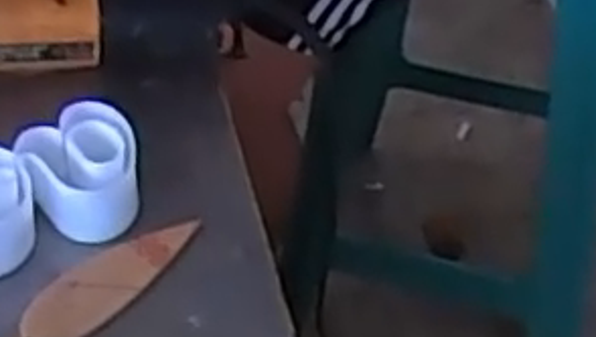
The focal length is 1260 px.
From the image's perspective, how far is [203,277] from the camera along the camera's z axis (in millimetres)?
691

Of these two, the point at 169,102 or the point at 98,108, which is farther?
the point at 169,102

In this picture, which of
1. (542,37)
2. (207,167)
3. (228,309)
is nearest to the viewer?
(228,309)

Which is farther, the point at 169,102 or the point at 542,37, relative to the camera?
the point at 542,37

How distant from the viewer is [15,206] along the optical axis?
67.9 centimetres

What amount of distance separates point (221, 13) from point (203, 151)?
9.2cm

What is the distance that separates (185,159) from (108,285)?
11.7cm

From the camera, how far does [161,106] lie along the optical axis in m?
0.798

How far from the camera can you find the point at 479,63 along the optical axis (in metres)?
2.108

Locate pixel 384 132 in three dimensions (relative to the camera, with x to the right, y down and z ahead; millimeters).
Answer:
(122, -51, 1808)

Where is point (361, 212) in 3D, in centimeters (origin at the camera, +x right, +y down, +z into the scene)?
(9.0, 6.2, 181.1)

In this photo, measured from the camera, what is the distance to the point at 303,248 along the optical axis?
136.9 cm

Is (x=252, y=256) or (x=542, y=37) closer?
(x=252, y=256)

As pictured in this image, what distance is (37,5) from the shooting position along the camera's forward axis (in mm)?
762

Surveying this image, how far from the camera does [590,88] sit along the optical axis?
153.7 centimetres

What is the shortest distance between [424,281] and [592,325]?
21.1 cm

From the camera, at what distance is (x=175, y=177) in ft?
2.460

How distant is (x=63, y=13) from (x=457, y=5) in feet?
4.266

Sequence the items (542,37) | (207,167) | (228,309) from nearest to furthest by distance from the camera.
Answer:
(228,309)
(207,167)
(542,37)

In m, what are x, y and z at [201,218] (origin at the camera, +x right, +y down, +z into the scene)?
(-0.056, 0.029, 0.725)

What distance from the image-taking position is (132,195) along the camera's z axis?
70.2cm

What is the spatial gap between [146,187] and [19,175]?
80mm

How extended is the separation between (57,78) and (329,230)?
662 mm
